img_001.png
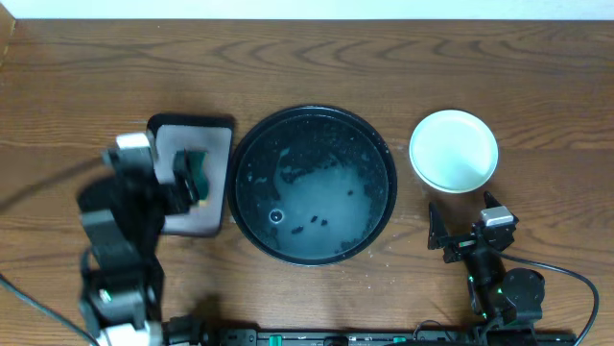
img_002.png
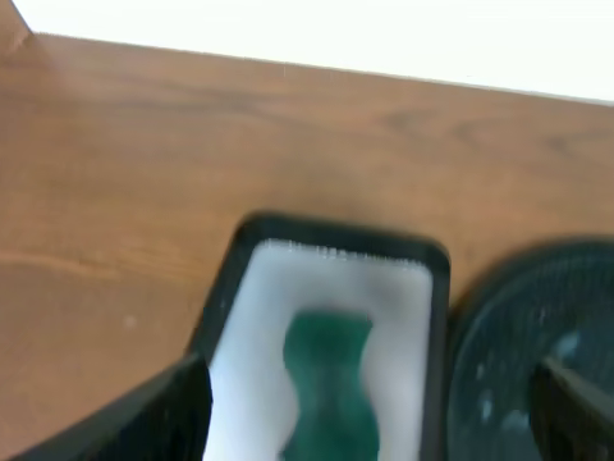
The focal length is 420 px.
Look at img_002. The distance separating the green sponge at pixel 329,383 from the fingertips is 21.8 centimeters.
